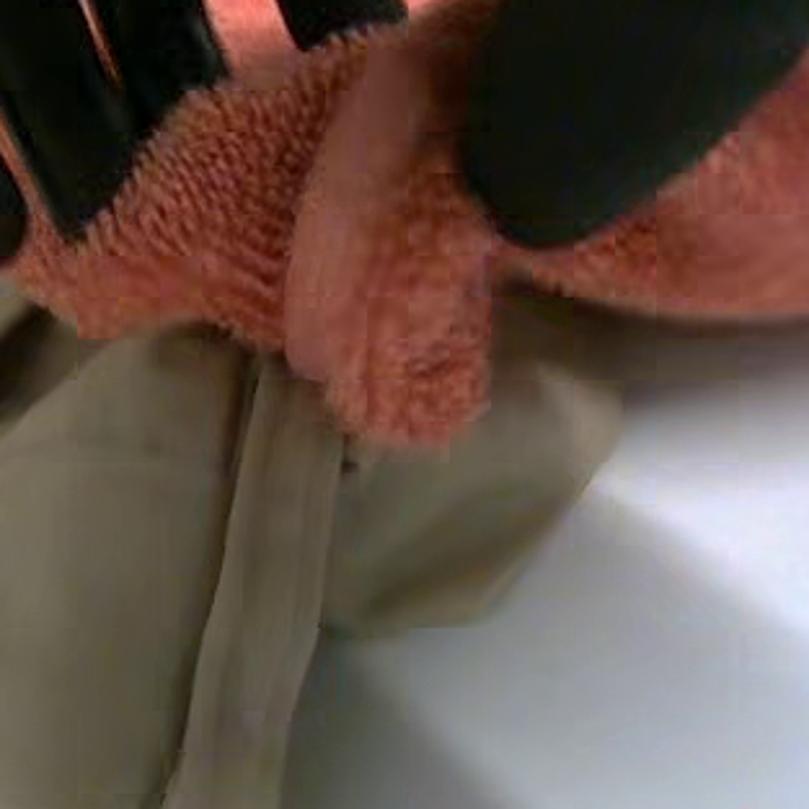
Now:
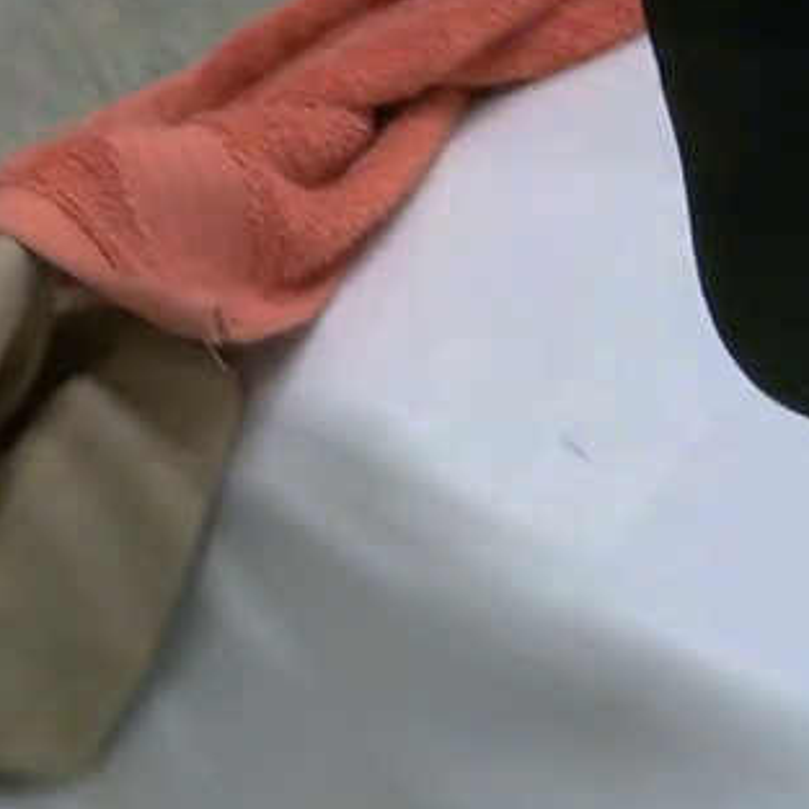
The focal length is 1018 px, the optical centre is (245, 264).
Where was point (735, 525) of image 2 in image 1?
out of view
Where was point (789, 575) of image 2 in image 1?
out of view
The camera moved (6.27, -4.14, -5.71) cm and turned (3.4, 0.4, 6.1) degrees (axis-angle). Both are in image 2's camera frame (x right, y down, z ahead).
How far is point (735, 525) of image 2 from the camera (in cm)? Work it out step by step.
In image 1: out of view, so can't triangulate
Estimated depth ~ 16.1 cm
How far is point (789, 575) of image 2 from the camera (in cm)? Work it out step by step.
In image 1: out of view, so can't triangulate
Estimated depth ~ 14.9 cm
